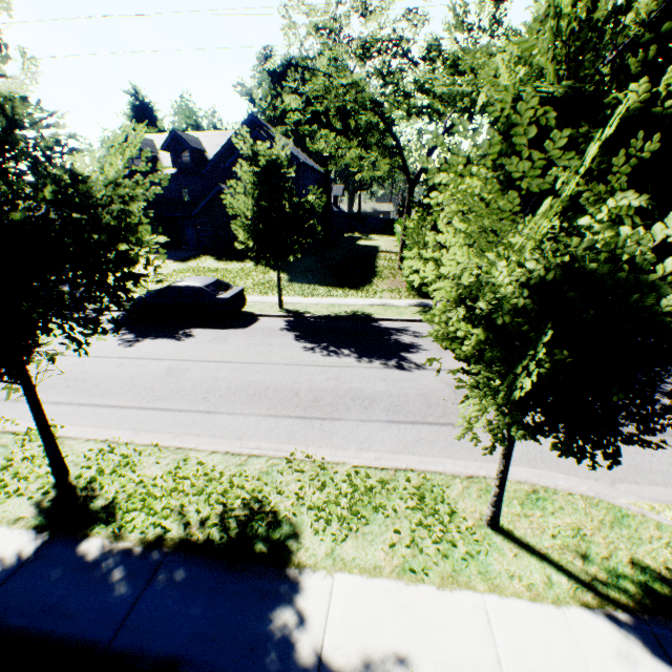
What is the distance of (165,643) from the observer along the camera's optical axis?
3529 mm

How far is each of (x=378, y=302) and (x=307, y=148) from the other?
62249mm

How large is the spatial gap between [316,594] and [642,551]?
427 centimetres

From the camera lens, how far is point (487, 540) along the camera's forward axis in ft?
15.0

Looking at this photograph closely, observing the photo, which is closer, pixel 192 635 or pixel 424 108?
pixel 192 635

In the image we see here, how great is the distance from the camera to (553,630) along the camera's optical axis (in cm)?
360

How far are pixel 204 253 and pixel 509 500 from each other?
99.9ft

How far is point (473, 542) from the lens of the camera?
455 centimetres

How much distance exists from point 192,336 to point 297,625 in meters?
10.7

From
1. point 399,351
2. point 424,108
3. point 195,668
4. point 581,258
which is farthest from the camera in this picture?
point 424,108

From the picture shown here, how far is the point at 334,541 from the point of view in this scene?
4.59m

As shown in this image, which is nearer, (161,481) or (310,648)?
(310,648)

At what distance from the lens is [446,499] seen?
5242 mm

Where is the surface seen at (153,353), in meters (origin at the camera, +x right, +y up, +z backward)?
(-6.04, -0.57, -11.15)

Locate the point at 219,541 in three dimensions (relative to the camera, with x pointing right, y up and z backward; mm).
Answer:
(-1592, -2816, -4609)

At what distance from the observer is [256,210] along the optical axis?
546 inches

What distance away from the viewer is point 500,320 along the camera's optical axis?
2.57 meters

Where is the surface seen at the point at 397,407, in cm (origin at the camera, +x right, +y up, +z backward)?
(144, -169, -789)

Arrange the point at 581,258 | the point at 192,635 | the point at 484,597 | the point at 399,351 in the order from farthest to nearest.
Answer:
the point at 399,351 → the point at 484,597 → the point at 192,635 → the point at 581,258

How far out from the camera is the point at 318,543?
15.0 ft

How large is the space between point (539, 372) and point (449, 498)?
10.7 feet

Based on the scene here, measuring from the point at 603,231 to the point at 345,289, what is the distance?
17192 millimetres

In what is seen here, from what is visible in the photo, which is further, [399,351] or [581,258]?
[399,351]
